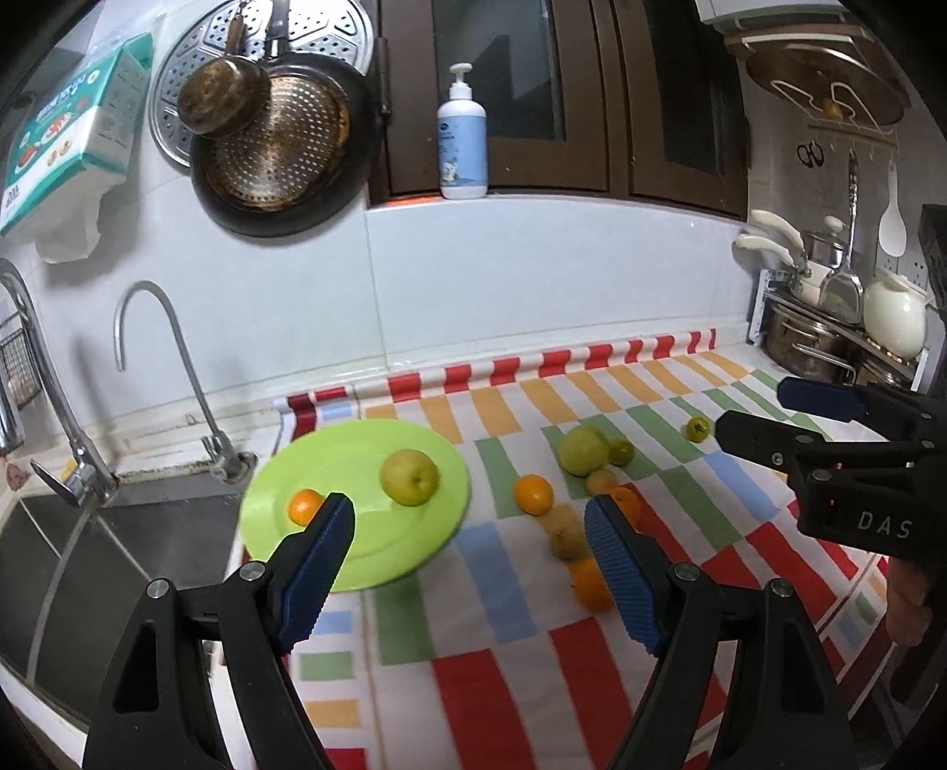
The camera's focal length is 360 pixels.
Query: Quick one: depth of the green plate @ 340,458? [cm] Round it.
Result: 37 centimetres
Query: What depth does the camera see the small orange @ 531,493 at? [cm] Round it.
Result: 29 centimetres
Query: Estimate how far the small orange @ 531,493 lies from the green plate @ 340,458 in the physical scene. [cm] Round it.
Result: 21 centimetres
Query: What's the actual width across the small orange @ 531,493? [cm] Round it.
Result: 4 centimetres
